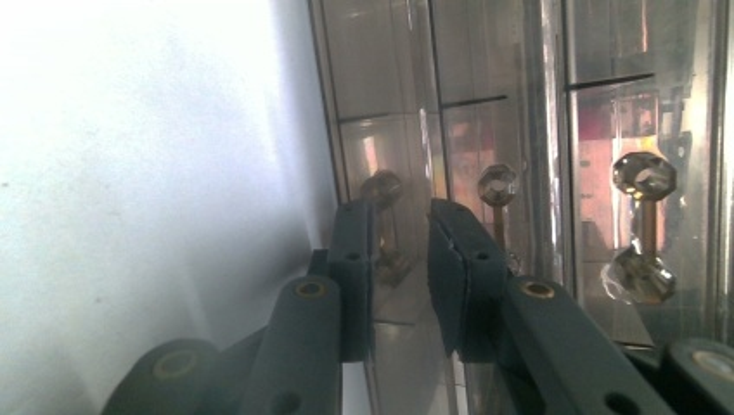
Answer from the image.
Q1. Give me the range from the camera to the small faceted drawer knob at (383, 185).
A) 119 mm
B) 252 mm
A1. A)

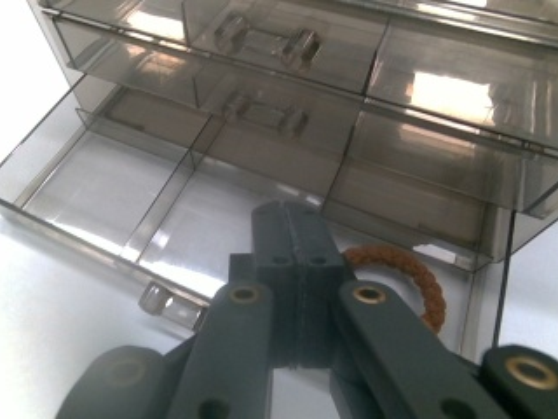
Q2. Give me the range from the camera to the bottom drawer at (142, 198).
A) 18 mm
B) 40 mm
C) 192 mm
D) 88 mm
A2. C)

